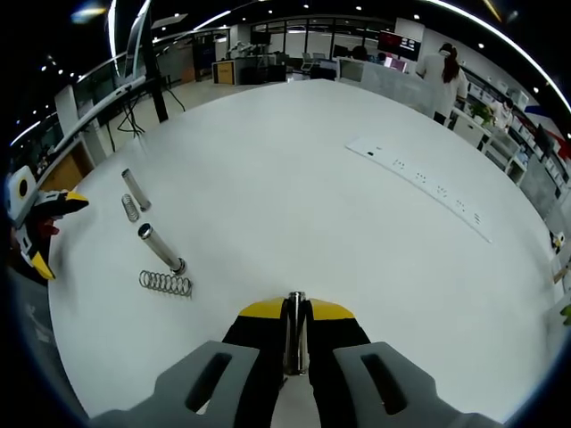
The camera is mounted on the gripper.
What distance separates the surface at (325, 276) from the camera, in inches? Approximately 5.8 inches.
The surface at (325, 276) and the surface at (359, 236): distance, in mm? Approximately 55 millimetres.
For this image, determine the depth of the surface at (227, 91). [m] Approximately 3.355 metres.
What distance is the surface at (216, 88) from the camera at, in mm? Approximately 3638 millimetres.
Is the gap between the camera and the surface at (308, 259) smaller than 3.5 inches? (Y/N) N.
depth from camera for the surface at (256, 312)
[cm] Approximately 8.8 centimetres.
